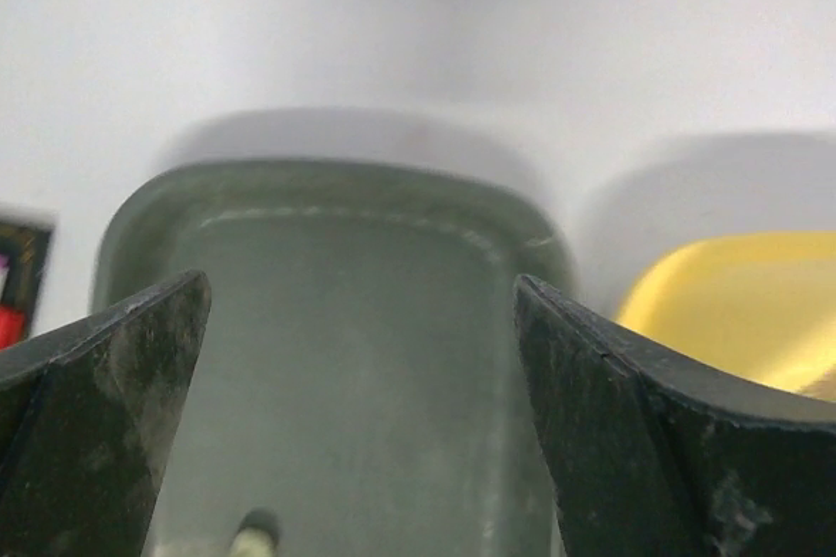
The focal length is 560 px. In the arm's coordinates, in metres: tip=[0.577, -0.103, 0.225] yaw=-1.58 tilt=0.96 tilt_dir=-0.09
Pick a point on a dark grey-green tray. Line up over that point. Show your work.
Dark grey-green tray: pixel (354, 301)
Where the gripper would land: (351, 276)
Offset right in the picture ≈ 0.001 m
Offset up in the picture ≈ -0.017 m
Picture right, in the arm's axes = (cos(yaw), sin(yaw)) = (cos(-1.58), sin(-1.58)) = (-0.009, -1.000)
Picture up, in the arm's axes = (-sin(yaw), cos(yaw)) = (1.000, -0.009)
Move = offset right * picture right + offset up * picture up = 0.001 * (-0.009, -1.000) + (-0.017) * (1.000, -0.009) = (-0.017, -0.001) m
Target = tip + move = (0.577, -0.103) + (-0.017, -0.001) = (0.560, -0.104) m
Distance to move = sqrt((-0.017)^2 + (-0.001)^2) = 0.017 m
Lined up already (within 0.02 m)? 0.017 < 0.02, so yes
